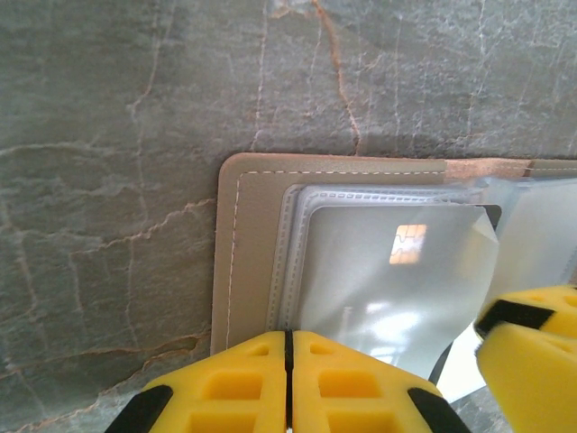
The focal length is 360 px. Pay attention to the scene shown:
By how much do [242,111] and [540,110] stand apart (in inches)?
3.87

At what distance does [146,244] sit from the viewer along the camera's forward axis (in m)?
0.072

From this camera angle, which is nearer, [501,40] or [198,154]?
[198,154]

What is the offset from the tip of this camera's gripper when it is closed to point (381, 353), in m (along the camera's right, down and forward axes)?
(0.028, 0.006, 0.012)

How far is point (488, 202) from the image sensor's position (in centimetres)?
10.4

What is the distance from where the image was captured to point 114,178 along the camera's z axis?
0.065 meters

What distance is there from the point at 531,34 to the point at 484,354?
3.51 inches

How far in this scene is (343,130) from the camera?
8.2 centimetres

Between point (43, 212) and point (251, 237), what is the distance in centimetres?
4.0

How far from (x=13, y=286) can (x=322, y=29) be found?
7.7cm

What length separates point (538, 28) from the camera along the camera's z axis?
0.315ft

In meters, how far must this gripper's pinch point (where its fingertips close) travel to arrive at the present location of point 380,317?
0.027

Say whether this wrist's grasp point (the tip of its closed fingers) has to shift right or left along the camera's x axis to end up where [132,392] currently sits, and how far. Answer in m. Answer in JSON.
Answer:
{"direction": "left", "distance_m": 0.038}

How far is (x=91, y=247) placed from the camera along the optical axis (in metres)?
0.068

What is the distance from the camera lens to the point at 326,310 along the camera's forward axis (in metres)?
0.092

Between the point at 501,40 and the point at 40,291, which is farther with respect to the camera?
the point at 501,40

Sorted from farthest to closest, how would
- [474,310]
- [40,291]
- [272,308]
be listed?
[474,310] > [272,308] > [40,291]

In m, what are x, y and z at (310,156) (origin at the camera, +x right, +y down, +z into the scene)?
(0.006, -0.014, 0.079)

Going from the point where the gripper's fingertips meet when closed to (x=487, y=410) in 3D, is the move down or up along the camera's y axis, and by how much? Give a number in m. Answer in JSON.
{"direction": "down", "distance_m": 0.073}

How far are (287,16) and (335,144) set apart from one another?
2.9 centimetres

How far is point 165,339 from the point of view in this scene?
0.084 m

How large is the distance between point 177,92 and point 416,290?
81mm

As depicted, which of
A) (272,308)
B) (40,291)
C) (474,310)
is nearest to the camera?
(40,291)

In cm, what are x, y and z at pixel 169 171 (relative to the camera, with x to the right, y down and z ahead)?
(-2.2, -0.9, 6.9)

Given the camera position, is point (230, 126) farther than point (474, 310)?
No

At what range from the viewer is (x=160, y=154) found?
67mm

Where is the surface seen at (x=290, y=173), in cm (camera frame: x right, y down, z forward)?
(0.1, -1.0, 7.8)
